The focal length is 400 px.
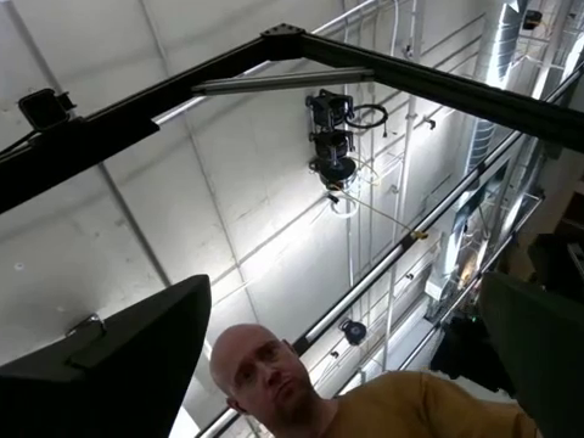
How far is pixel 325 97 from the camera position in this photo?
2.75m

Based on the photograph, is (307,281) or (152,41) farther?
(307,281)

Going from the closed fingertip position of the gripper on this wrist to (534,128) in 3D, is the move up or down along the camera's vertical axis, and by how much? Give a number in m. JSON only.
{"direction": "up", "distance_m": 0.135}

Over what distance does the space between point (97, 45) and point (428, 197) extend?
3814 millimetres

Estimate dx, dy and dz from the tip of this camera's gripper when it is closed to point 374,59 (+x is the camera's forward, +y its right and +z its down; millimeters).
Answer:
(534, 121, -283)

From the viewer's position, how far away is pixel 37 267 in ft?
6.52

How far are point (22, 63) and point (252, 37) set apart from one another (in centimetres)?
119.3

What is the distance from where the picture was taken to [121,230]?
221.8 cm

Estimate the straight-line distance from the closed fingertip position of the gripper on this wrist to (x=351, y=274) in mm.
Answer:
4307

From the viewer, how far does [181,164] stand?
7.664ft

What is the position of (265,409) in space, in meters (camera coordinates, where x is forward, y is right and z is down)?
(0.675, -0.045, 0.329)

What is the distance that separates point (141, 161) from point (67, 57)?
593 millimetres

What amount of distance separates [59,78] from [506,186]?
5152 millimetres

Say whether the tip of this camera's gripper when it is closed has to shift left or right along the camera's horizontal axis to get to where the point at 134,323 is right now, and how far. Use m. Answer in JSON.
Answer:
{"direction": "left", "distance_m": 0.044}

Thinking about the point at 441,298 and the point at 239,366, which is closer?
the point at 239,366

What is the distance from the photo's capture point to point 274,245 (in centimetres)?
322.4

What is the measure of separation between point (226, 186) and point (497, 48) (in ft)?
10.31

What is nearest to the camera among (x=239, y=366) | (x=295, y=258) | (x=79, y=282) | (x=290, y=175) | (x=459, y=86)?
(x=459, y=86)

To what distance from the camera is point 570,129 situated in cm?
46.0

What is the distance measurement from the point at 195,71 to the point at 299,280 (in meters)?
3.14

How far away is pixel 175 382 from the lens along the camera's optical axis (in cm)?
8.6

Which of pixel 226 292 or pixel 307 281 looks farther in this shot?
pixel 307 281

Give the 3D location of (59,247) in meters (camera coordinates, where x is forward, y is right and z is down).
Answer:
(2.018, -1.180, 0.145)

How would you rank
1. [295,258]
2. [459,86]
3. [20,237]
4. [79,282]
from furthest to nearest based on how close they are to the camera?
[295,258], [79,282], [20,237], [459,86]

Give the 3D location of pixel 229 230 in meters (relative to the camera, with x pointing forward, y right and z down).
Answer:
(2.828, -0.445, 0.083)

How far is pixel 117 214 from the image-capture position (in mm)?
2161

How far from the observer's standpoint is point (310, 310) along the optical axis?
4.04 m
